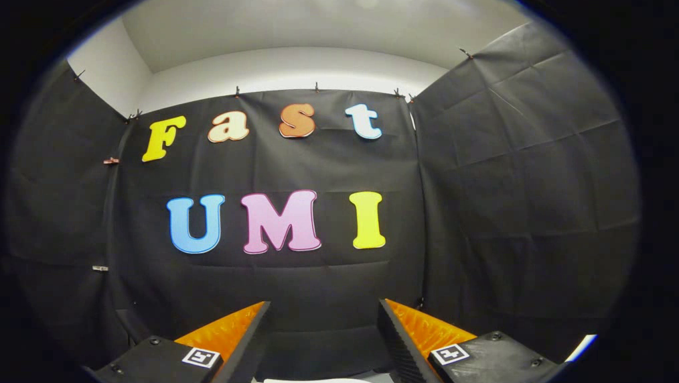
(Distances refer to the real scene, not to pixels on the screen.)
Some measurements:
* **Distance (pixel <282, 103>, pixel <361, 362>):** 168.9 centimetres
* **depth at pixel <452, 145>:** 100.1 centimetres
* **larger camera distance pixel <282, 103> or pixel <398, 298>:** pixel <282, 103>
